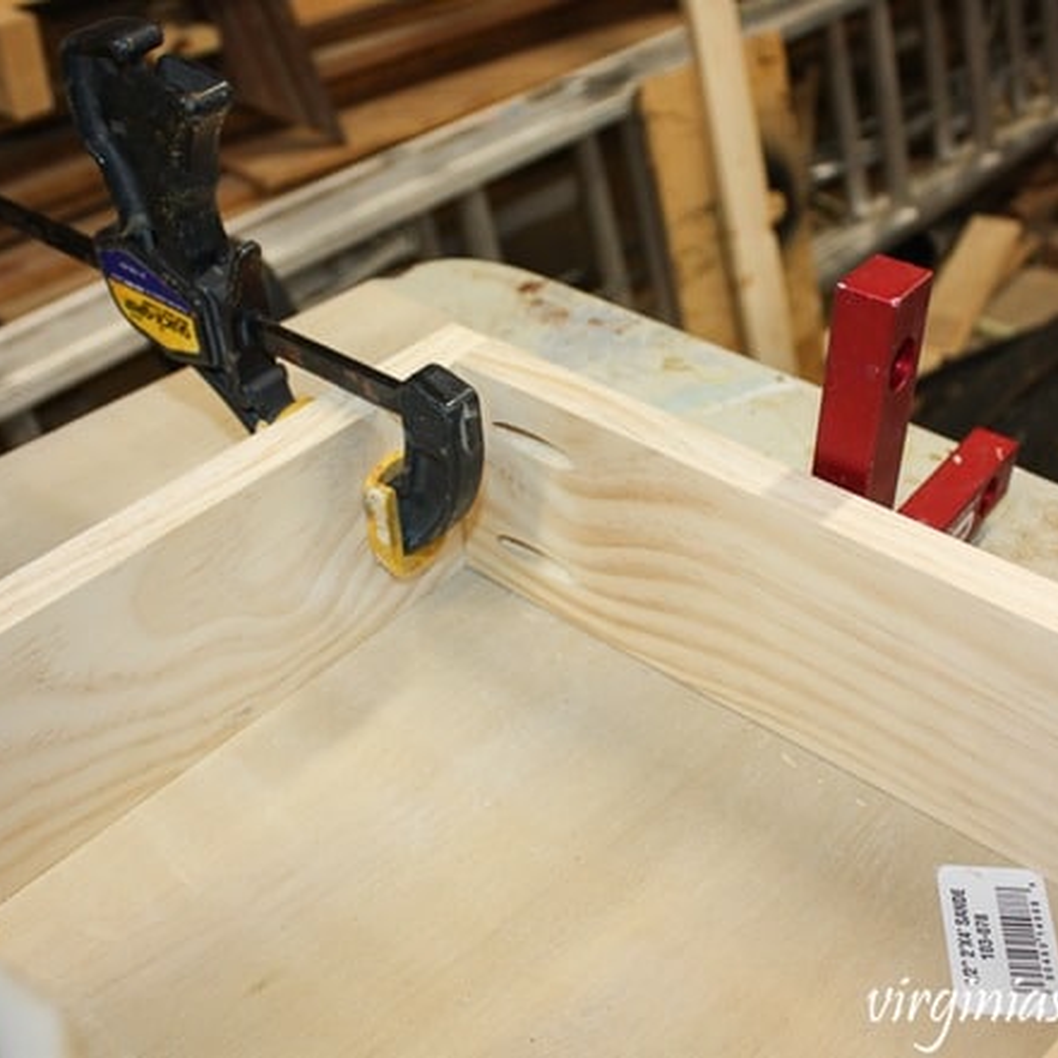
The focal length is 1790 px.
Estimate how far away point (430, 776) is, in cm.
59.5
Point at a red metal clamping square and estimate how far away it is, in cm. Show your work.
Position in the image: (872, 375)
Opposite edges: (855, 490), (888, 257)
Size in the image = sqrt((888 - 855)**2 + (490 - 257)**2) = 235 px
Real size ~ 7.3 cm
Distance from the camera = focal length * real size / size in the image = 1790 * 7.3 / 235 = 55.6 cm
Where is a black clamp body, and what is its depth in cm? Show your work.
Position in the image: (226, 274)
Opposite edges: (63, 44), (452, 524)
Size in the image = sqrt((452 - 63)**2 + (524 - 44)**2) = 618 px
Real size ~ 20.8 cm
Distance from the camera = focal length * real size / size in the image = 1790 * 20.8 / 618 = 60.2 cm
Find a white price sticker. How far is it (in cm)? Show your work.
Position in the image: (1001, 944)
Opposite edges: (970, 867), (1032, 1018)
Size in the image = sqrt((1032 - 970)**2 + (1018 - 867)**2) = 163 px
Real size ~ 5.0 cm
Distance from the camera = focal length * real size / size in the image = 1790 * 5.0 / 163 = 54.9 cm
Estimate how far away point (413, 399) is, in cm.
57.3
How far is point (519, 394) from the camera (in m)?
0.60
